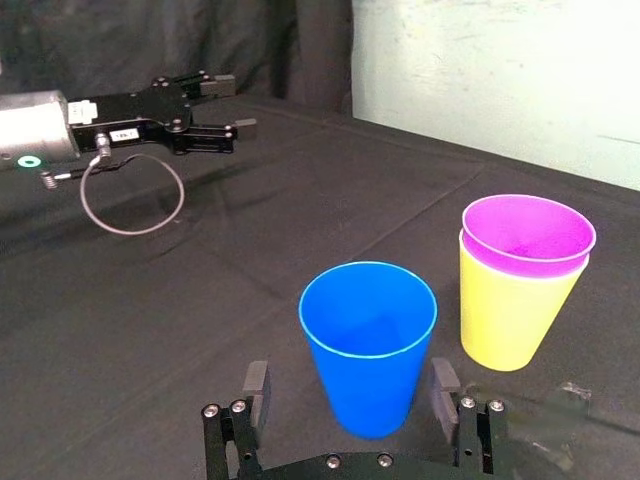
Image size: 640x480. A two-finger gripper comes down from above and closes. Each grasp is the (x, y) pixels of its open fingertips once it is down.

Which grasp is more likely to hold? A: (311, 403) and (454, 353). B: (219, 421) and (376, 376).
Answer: A

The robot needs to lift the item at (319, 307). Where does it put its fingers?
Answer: [[285, 345], [454, 344]]

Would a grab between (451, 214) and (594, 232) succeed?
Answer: No

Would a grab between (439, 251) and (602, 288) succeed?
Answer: Yes

